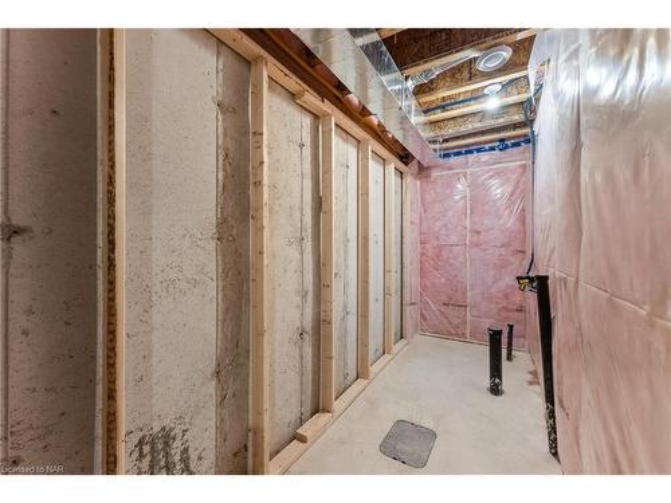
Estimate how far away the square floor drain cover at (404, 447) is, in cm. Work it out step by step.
Edge pixels: (385, 434), (431, 453)
Real size ≈ 30.2 cm
Size in pixels = √((431 − 385)² + (453 − 434)²) = 50 px
Focal length ≈ 270 px
Distance from the camera = focal length × real size ÷ size in pixels = 270 × 30.2 ÷ 50 = 163.1 cm
